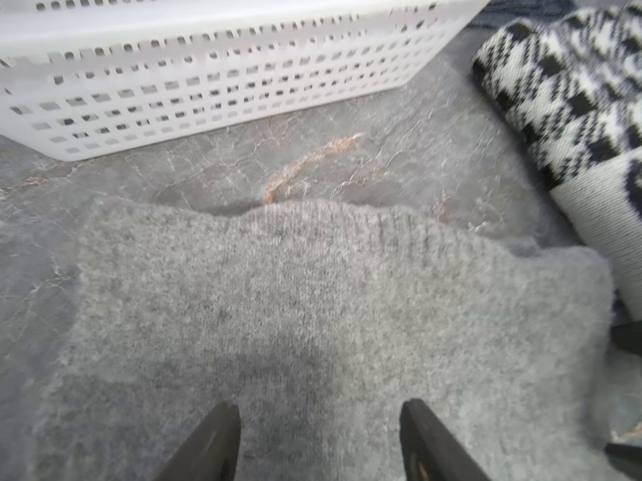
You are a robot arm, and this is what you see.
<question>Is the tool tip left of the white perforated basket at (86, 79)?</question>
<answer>No.</answer>
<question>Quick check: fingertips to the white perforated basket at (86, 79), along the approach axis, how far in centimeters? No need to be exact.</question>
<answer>8 cm.</answer>
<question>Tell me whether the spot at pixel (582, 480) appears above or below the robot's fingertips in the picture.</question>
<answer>Below.</answer>
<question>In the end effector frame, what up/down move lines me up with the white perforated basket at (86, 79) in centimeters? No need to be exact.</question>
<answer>9 cm up.</answer>
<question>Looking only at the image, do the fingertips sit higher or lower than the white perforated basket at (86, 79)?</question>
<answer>Lower.</answer>
